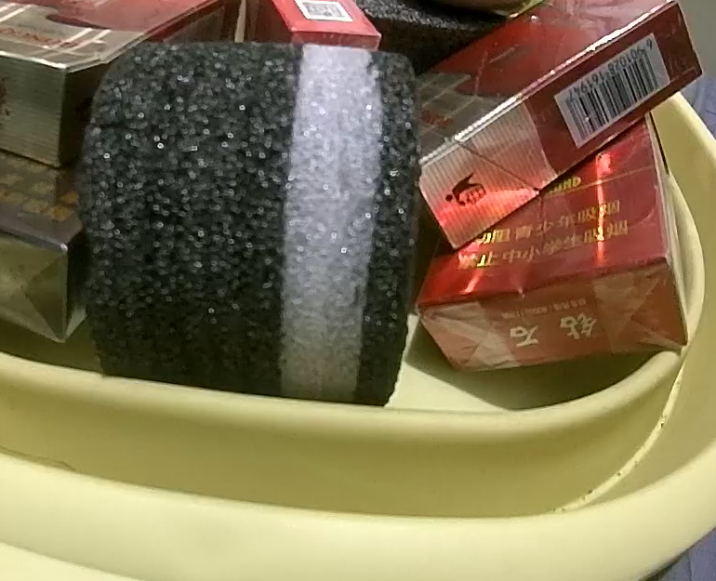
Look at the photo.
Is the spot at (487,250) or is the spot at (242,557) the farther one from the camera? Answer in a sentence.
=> The spot at (487,250) lies farther out.
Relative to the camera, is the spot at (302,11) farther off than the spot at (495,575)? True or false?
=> True.
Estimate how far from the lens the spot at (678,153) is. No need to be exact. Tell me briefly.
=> 169 millimeters or so.
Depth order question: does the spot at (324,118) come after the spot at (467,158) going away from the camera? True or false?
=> False.
